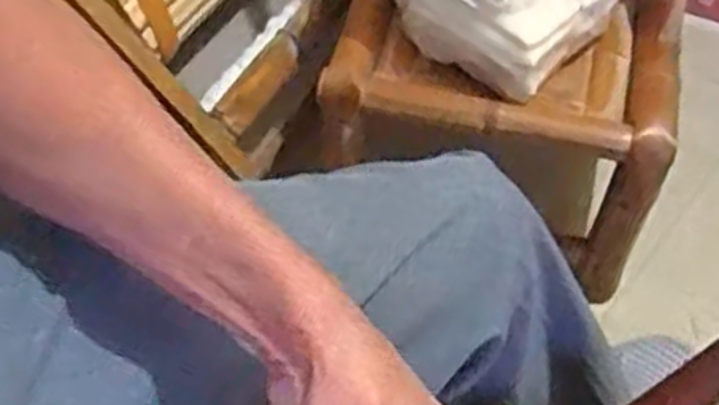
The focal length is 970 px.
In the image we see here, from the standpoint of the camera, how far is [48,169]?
17.80 inches

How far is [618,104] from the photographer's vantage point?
1.00m

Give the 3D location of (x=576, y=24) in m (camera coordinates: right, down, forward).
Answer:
(0.219, -0.179, 0.954)

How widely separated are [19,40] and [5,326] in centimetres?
14.1

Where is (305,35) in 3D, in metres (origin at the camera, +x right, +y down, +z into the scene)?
(-0.062, -0.193, 1.117)

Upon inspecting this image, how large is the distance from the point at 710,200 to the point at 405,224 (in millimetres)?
793

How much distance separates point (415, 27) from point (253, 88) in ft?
0.69

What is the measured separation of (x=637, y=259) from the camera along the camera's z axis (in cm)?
115.7

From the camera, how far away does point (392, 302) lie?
55.6 cm

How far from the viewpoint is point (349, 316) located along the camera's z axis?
445 mm

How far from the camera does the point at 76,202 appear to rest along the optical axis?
1.512 ft

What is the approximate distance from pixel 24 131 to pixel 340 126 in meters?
0.57

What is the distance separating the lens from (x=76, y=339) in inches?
19.88

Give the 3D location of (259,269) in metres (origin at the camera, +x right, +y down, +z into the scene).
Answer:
(-0.045, 0.030, 0.446)

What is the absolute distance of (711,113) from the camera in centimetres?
131.6

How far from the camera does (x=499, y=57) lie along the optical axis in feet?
3.07

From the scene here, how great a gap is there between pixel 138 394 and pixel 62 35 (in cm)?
18.5
